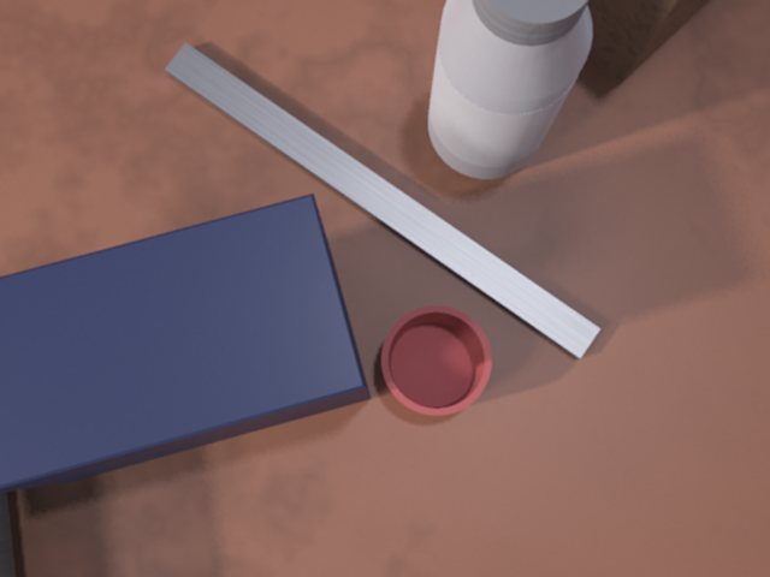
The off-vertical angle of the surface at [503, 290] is 90°.
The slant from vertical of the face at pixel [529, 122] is 0°.
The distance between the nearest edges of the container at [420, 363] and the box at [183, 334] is 0.6 cm.
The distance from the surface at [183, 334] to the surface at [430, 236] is 11.4 cm.
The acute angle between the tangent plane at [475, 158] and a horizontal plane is 90°.
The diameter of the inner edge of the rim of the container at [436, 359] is 3.2 cm.
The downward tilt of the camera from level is 81°.
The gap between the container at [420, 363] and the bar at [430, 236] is 1.4 cm.
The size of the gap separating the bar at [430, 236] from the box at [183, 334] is 2.0 cm.
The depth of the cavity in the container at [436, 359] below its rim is 2.0 cm.
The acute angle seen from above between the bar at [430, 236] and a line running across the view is 35°.
